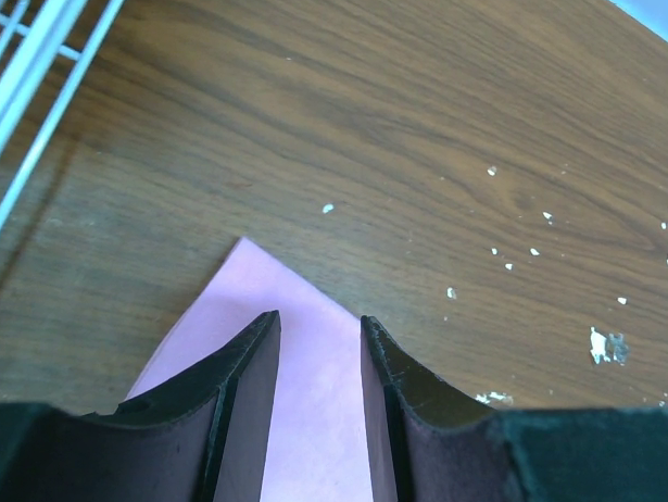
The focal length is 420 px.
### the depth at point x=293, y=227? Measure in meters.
0.204 meters

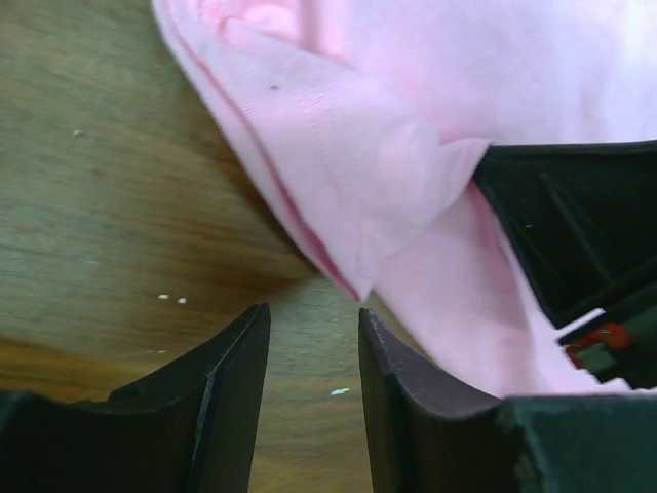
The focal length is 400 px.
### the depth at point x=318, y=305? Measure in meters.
0.176 meters

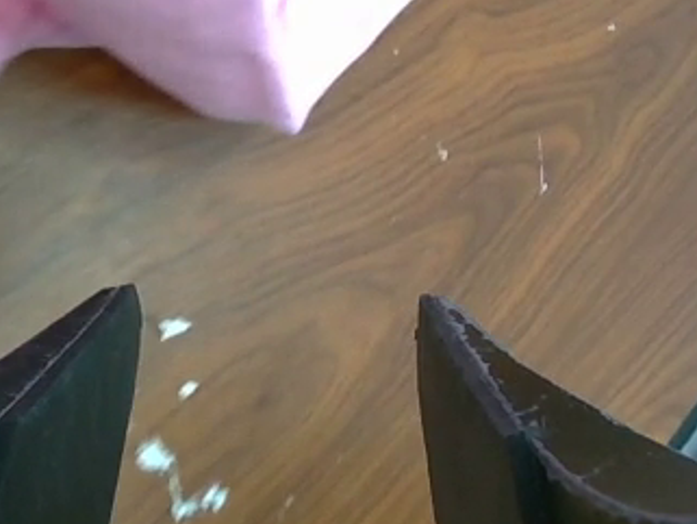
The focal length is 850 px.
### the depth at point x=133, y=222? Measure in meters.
0.230 meters

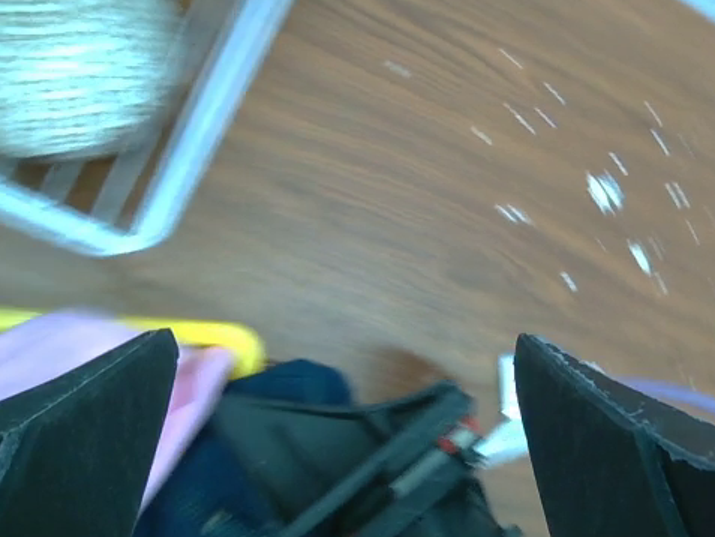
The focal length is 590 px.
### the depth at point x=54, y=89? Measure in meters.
0.298 meters

